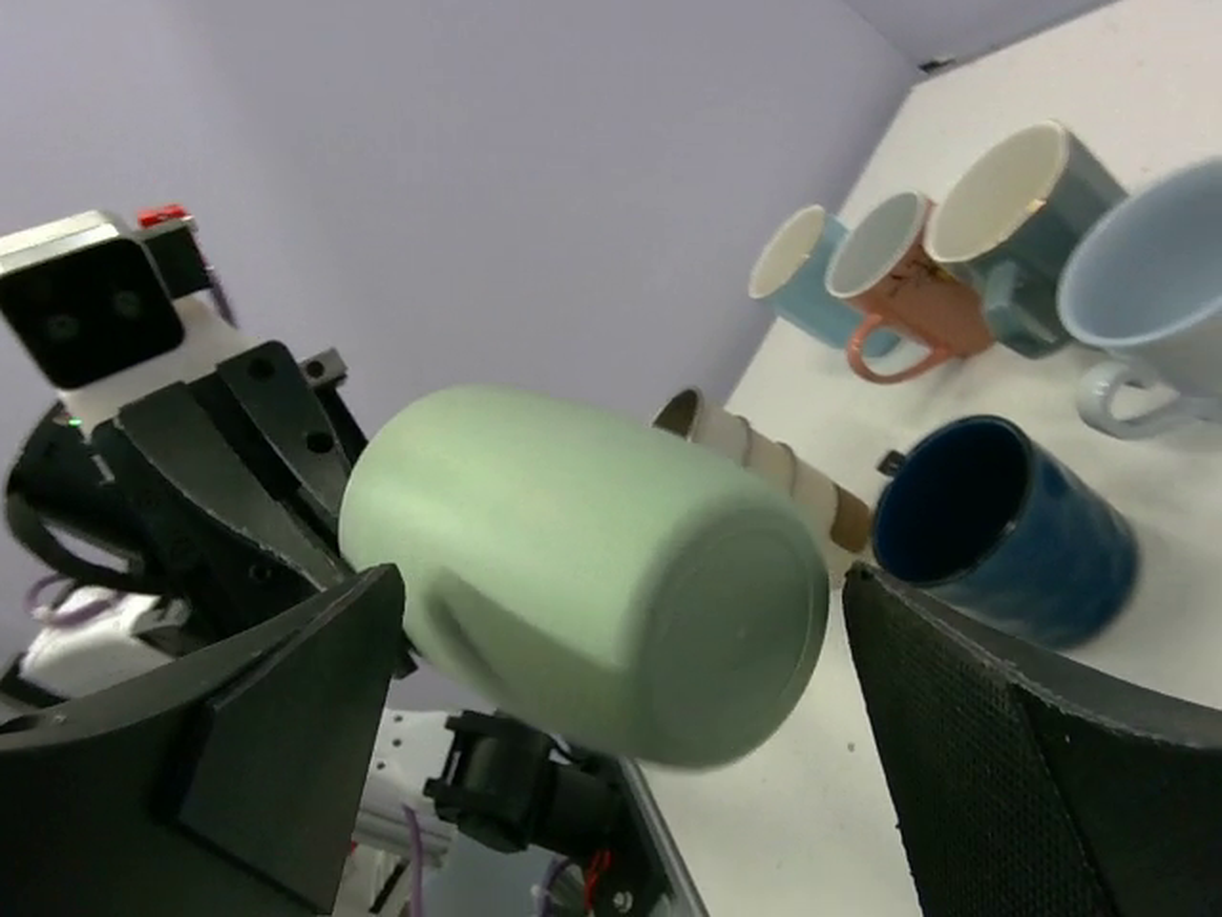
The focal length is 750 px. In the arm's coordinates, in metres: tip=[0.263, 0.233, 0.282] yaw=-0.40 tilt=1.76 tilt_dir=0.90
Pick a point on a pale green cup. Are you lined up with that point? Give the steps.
Pale green cup: at (613, 581)
Going straight down, the gripper lands at: (619, 560)
Gap right in the picture ≈ 0.012 m
Gap up in the picture ≈ -0.023 m
Picture right, in the arm's axes = (cos(yaw), sin(yaw)) = (cos(-0.40), sin(-0.40)) = (0.921, -0.389)
Picture up, in the arm's axes = (-sin(yaw), cos(yaw)) = (0.389, 0.921)
Move = gap right · picture right + gap up · picture up = 0.012 · (0.921, -0.389) + (-0.023) · (0.389, 0.921) = (0.002, -0.026) m
Target = tip + move = (0.263, 0.233) + (0.002, -0.026) = (0.265, 0.207) m
Length of the move = √(0.002² + (-0.026)²) = 0.026 m
Lined up (within 0.02 m)? 0.026 ≥ 0.02, so no
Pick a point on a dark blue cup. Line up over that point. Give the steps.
Dark blue cup: at (986, 524)
Going straight down, the gripper lands at: (619, 560)
Gap right in the picture ≈ 0.002 m
Gap up in the picture ≈ 0.190 m
Picture right, in the arm's axes = (cos(yaw), sin(yaw)) = (cos(-0.40), sin(-0.40)) = (0.921, -0.389)
Picture up, in the arm's axes = (-sin(yaw), cos(yaw)) = (0.389, 0.921)
Move = gap right · picture right + gap up · picture up = 0.002 · (0.921, -0.389) + 0.190 · (0.389, 0.921) = (0.076, 0.174) m
Target = tip + move = (0.263, 0.233) + (0.076, 0.174) = (0.339, 0.407) m
Length of the move = √(0.076² + 0.174²) = 0.190 m
Lined up before moving (within 0.02 m)? 0.190 ≥ 0.02, so no
